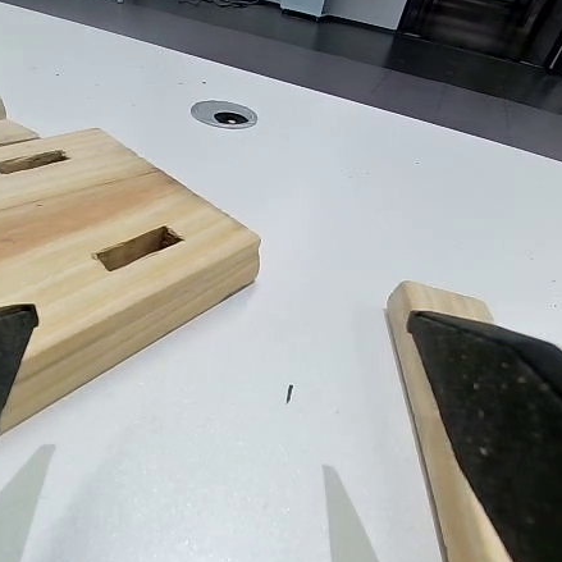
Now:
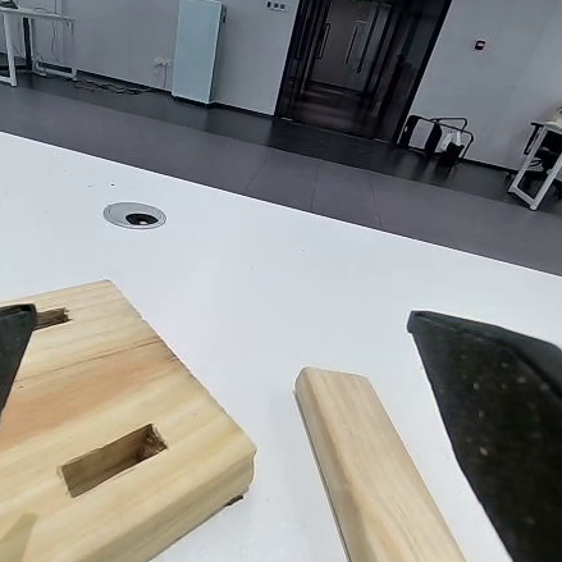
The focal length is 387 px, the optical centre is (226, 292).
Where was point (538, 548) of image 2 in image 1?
on the gripper
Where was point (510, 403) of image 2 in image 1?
on the gripper
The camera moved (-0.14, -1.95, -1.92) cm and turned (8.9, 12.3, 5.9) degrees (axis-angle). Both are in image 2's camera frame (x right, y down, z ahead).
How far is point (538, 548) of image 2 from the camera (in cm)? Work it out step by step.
Same point in image 1: it moves with the camera, so can't triangulate
Estimated depth ≈ 5.6 cm
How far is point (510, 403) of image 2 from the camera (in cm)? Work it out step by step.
Same point in image 1: it moves with the camera, so can't triangulate
Estimated depth ≈ 6.5 cm
